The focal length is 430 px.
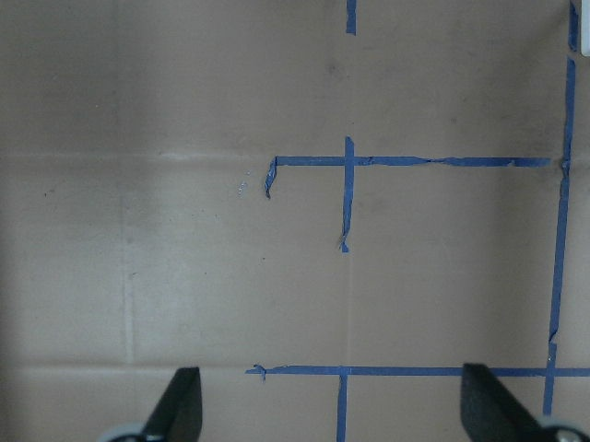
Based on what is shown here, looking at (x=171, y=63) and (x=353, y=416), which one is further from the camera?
(x=353, y=416)

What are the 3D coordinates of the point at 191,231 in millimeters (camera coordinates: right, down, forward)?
(-119, 12, 482)

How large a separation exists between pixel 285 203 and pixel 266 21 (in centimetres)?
19.6

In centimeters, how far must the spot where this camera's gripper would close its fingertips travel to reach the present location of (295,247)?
32.4

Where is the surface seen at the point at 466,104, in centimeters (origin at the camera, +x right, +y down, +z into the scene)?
(18.5, -12.7, 46.6)

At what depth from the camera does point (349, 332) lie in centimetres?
49.3

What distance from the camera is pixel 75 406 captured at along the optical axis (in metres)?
0.505

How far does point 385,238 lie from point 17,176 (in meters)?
0.417

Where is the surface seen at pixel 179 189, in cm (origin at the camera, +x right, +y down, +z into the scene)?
(-13.1, -3.5, 47.7)

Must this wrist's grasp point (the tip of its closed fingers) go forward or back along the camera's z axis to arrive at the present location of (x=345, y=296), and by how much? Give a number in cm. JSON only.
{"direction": "forward", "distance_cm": 32.9}

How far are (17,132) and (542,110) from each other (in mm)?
577

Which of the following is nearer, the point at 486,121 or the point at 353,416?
the point at 486,121

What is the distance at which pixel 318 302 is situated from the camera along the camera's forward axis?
1.606 ft

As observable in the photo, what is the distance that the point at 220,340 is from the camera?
495mm

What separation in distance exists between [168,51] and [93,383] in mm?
389

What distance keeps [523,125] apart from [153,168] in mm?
409

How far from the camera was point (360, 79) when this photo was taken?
464 millimetres

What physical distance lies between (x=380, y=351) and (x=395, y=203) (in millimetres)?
171

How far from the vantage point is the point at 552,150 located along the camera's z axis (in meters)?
0.470

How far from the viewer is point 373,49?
0.460 metres

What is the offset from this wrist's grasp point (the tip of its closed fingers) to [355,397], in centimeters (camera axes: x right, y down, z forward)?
(5.6, 14.9, 34.1)

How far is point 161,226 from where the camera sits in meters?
0.481

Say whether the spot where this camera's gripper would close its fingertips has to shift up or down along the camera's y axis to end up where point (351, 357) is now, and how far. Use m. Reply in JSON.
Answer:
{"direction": "down", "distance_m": 0.101}

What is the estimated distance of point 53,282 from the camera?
489 mm
